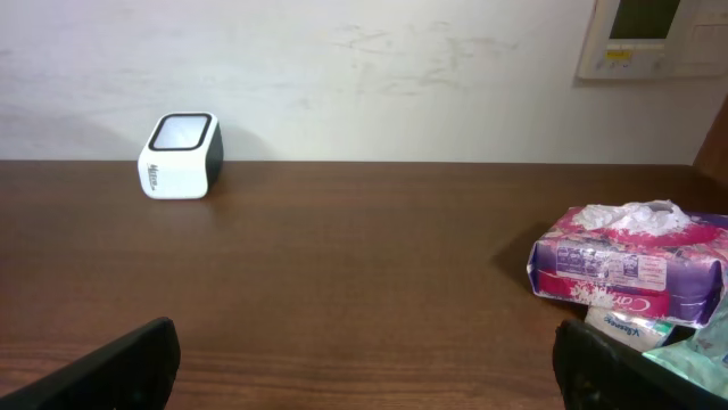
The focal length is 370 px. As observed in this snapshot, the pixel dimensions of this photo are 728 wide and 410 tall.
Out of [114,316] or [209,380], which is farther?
[114,316]

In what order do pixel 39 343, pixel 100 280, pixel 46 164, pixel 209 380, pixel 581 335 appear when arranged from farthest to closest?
pixel 46 164, pixel 100 280, pixel 39 343, pixel 209 380, pixel 581 335

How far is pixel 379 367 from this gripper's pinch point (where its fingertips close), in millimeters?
209

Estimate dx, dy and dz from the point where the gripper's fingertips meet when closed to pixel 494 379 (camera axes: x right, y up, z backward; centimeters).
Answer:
(10.0, -9.6, -17.9)

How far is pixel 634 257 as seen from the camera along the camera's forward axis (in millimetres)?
275

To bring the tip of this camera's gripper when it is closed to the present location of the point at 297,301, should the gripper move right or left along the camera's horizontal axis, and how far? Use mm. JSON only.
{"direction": "left", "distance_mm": 59}

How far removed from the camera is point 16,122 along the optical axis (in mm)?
606

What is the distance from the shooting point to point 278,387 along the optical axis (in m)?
0.268

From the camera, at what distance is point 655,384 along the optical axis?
0.063m

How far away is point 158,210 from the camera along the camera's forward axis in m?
0.492

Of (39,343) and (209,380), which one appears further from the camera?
(39,343)

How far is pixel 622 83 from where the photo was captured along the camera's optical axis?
1.929 feet

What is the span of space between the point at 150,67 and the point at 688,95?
0.864m

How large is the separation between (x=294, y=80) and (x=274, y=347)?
421 millimetres

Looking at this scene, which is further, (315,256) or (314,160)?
(314,160)

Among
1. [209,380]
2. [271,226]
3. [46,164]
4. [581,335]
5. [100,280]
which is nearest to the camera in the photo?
[581,335]

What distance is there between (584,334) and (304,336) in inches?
10.22

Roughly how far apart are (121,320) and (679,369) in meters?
0.439

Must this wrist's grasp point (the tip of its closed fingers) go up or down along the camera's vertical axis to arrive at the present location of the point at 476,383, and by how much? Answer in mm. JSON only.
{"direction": "down", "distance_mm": 98}

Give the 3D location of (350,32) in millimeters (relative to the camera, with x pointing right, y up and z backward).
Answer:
(-15, 255, -549)

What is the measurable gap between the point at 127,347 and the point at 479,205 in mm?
480

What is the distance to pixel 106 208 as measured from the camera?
0.492m

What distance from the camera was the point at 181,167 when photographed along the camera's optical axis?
19.42 inches

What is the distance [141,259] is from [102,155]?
34.9 cm

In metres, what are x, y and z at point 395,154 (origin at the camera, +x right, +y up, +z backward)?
(0.060, 0.085, -0.641)

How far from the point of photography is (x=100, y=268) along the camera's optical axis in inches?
15.16

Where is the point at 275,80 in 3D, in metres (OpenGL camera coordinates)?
(-0.133, 0.194, -0.580)
